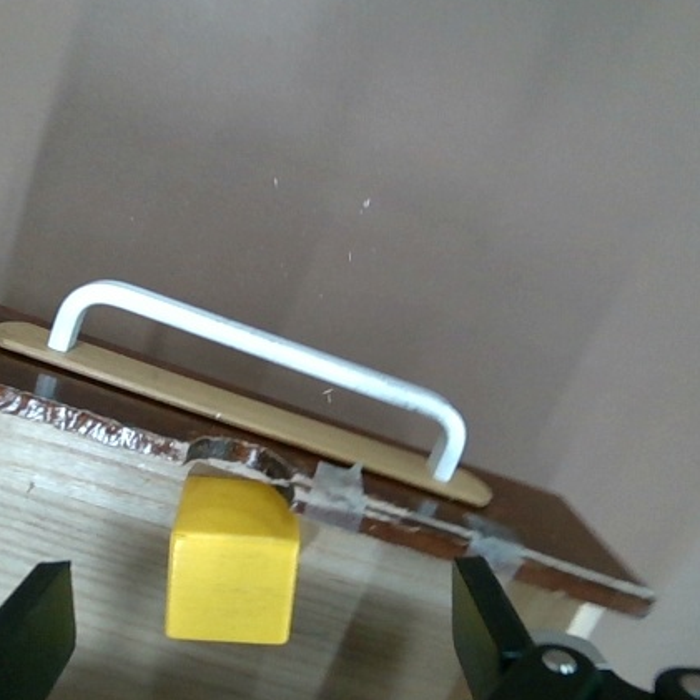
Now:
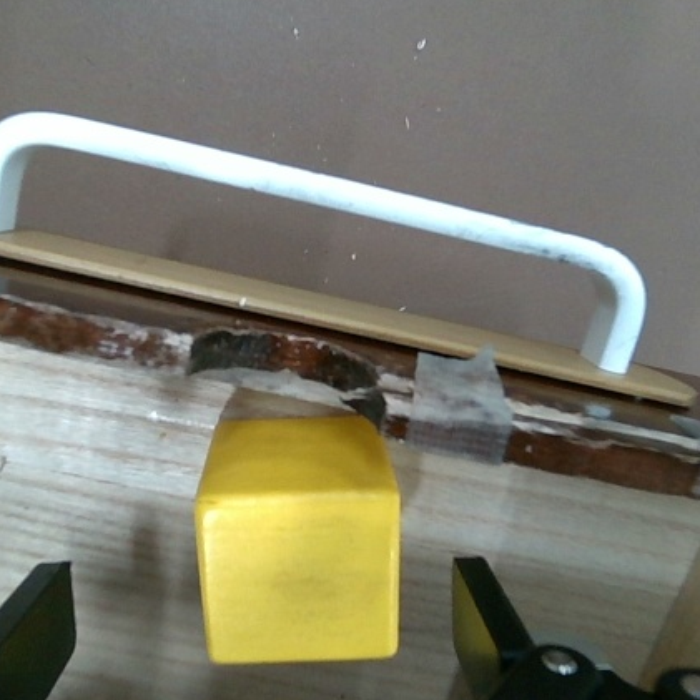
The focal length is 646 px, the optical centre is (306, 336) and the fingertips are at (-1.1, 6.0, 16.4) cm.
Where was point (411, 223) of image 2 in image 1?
[325, 377]
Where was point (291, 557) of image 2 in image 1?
[227, 575]
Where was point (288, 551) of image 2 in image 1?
[226, 570]
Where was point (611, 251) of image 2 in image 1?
[446, 408]
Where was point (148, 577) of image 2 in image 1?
[122, 577]
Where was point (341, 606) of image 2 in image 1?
[255, 608]
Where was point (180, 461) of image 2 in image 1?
[157, 499]
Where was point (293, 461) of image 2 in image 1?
[236, 512]
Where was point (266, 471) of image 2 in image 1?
[218, 517]
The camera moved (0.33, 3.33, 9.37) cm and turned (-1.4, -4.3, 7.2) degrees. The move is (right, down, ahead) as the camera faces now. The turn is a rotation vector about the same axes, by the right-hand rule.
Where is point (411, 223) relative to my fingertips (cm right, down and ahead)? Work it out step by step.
Match in image 1: (325, 377)
Lens distortion: small
Corrected for the turn = (325, 377) rotated by (1.4, 4.3, -7.2) degrees = (378, 356)
Shift in y = 356 − 223 = 133 px
Pixels from centre = 356 − 336 = 20 px
Depth = (focal length × move down − pixels from centre × move ahead) / shift = (646 × 3.33 − 20 × 9.37) / 133 = (2151.18 − 187.4) / 133 = 1963.78 / 133 = 14.8 cm
Right of the camera = (x − centre x) × depth / focal length = (411 − 306) × 14.8 / 646 = 2.4 cm
Down from the camera = (y − centre y) × depth / focal length = (223 − 336) × 14.8 / 646 = -2.6 cm
Offset = (right, down, depth) − fingertips = (2.4, -2.6, 14.8) − (-1.1, 6.0, 16.4) = (3.5, -8.6, -1.6) cm
Between the fingers? no
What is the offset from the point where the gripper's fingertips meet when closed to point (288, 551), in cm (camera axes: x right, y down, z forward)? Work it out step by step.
Match in image 1: (226, 570)
Lens distortion: small
Corrected for the turn = (226, 570) rotated by (1.4, 4.3, -7.2) degrees = (304, 556)
Shift in x = 304 − 288 = 16 px
Pixels from centre = 304 − 306 = -2 px
Depth = (focal length × move right − pixels from centre × move ahead) / shift = (646 × 0.33 − (-2) × 9.37) / 16 = (213.18 − (-18.74)) / 16 = 231.92 / 16 = 14.5 cm
Right of the camera = (x − centre x) × depth / focal length = (288 − 306) × 14.5 / 646 = -0.4 cm
Down from the camera = (y − centre y) × depth / focal length = (551 − 336) × 14.5 / 646 = 4.8 cm
Offset = (right, down, depth) − fingertips = (-0.4, 4.8, 14.5) − (-1.1, 6.0, 16.4) = (0.7, -1.2, -1.9) cm
Between the fingers? maybe
